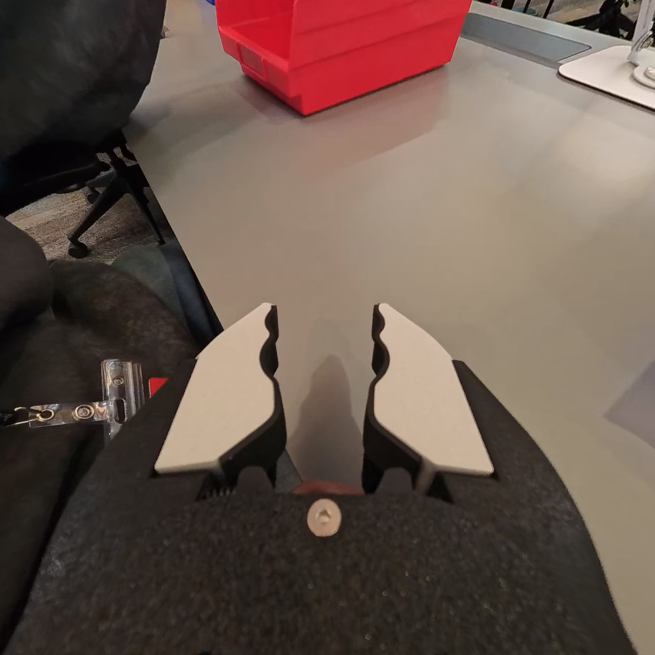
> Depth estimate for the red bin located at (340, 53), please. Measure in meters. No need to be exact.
around 0.32 meters
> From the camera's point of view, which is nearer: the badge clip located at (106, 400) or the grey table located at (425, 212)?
the badge clip
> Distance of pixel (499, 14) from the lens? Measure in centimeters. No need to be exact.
around 54 centimeters
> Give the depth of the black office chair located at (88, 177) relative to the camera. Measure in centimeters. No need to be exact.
around 31 centimeters
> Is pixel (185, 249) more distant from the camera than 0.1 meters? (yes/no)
yes
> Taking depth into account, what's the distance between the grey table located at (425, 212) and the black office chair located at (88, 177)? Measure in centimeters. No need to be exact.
around 37 centimeters
